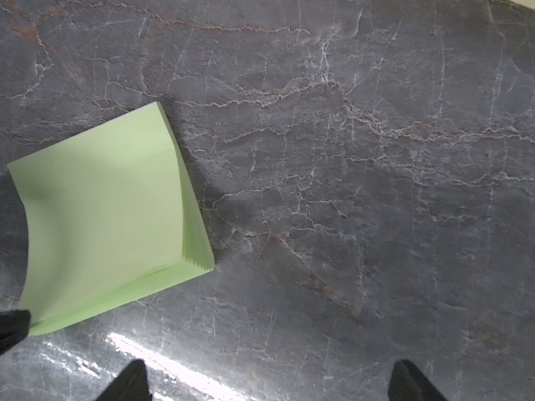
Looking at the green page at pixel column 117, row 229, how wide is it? 8.0 centimeters
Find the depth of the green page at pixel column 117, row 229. 14.9 centimeters
